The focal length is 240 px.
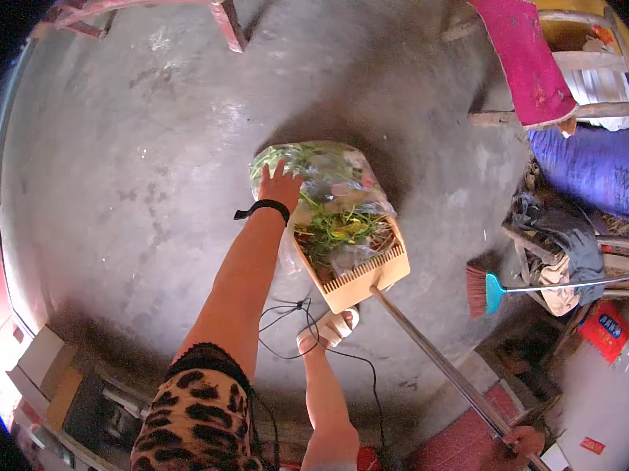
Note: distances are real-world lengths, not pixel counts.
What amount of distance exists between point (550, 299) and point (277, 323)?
111.9 cm

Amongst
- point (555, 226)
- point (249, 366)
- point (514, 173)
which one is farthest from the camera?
point (514, 173)

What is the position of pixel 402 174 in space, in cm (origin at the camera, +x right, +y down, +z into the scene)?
(27.9, -19.7, 72.1)

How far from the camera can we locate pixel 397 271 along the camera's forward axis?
61.7 cm

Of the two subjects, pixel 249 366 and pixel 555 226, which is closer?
pixel 249 366

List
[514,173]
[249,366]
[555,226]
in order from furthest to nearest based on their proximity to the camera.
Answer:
[514,173] → [555,226] → [249,366]

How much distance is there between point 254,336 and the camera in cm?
25.2

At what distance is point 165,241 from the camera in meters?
0.739

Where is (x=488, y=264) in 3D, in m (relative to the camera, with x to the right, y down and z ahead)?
(0.743, 0.118, 0.838)

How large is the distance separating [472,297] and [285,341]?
813 millimetres

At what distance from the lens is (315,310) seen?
793mm

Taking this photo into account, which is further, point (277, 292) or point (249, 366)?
point (277, 292)

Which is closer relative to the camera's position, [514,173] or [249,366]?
[249,366]

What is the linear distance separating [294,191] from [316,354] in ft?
1.727

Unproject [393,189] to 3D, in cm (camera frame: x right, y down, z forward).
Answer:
(25.1, -15.0, 74.2)

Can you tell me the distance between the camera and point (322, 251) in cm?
60.3

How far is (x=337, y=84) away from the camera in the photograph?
1.987ft

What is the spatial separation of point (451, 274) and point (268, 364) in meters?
0.885

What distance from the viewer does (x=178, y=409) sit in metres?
0.125

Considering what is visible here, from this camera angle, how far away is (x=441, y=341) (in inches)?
35.70

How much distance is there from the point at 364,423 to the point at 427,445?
22.21 inches

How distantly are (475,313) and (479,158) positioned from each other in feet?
2.231

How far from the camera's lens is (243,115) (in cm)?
60.4
